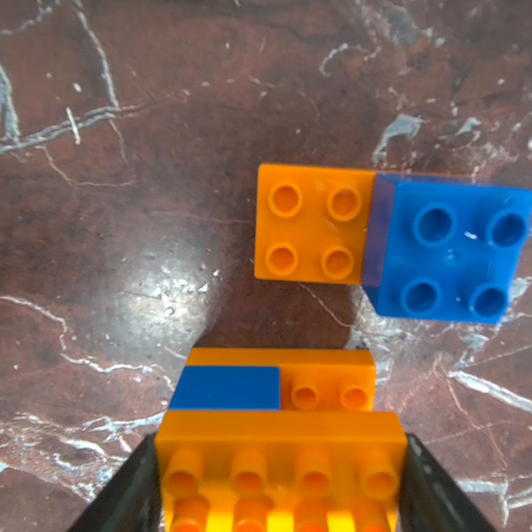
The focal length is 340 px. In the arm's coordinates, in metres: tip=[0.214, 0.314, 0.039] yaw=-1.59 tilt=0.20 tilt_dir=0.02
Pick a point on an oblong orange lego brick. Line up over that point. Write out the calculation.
Oblong orange lego brick: at (325, 378)
Spot straight below the gripper: (280, 450)
Gap right in the image ≈ 0.014 m
Gap up in the image ≈ 0.008 m
Image right, in the arm's axes = (cos(yaw), sin(yaw)) = (cos(-1.59), sin(-1.59)) = (-0.019, -1.000)
Image up, in the arm's axes = (-sin(yaw), cos(yaw)) = (1.000, -0.019)
Move = gap right · image right + gap up · image up = 0.014 · (-0.019, -1.000) + 0.008 · (1.000, -0.019) = (0.008, -0.014) m
Goal = tip + move = (0.214, 0.314) + (0.008, -0.014) = (0.222, 0.300) m
Distance to move = √(0.008² + (-0.014)²) = 0.016 m
Lined up before the move (within 0.02 m)? 0.016 < 0.02, so yes
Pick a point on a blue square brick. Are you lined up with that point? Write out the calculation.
Blue square brick: at (213, 388)
Spot straight below the gripper: (280, 450)
Gap right in the image ≈ -0.020 m
Gap up in the image ≈ 0.012 m
Image right, in the arm's axes = (cos(yaw), sin(yaw)) = (cos(-1.59), sin(-1.59)) = (-0.019, -1.000)
Image up, in the arm's axes = (-sin(yaw), cos(yaw)) = (1.000, -0.019)
Move = gap right · image right + gap up · image up = -0.020 · (-0.019, -1.000) + 0.012 · (1.000, -0.019) = (0.012, 0.020) m
Goal = tip + move = (0.214, 0.314) + (0.012, 0.020) = (0.226, 0.334) m
Distance to move = √(0.012² + 0.020²) = 0.023 m
Lined up (within 0.02 m)? 0.023 ≥ 0.02, so no
